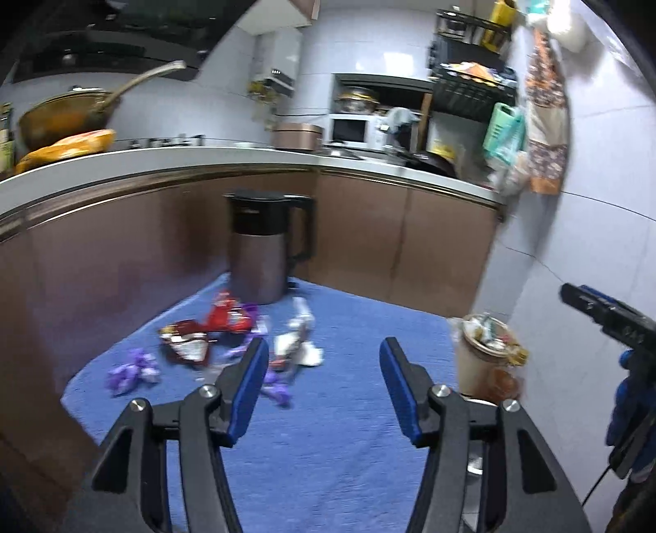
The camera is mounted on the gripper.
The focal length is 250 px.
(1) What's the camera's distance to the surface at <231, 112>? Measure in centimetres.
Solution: 116.1 centimetres
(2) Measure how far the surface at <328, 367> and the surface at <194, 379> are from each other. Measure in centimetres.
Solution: 22.3 centimetres
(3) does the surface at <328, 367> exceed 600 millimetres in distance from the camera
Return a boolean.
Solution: false
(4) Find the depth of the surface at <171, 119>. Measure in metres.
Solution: 0.816 metres
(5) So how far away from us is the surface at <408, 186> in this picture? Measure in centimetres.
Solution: 105.3 centimetres
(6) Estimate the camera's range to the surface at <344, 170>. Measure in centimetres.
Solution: 112.3 centimetres
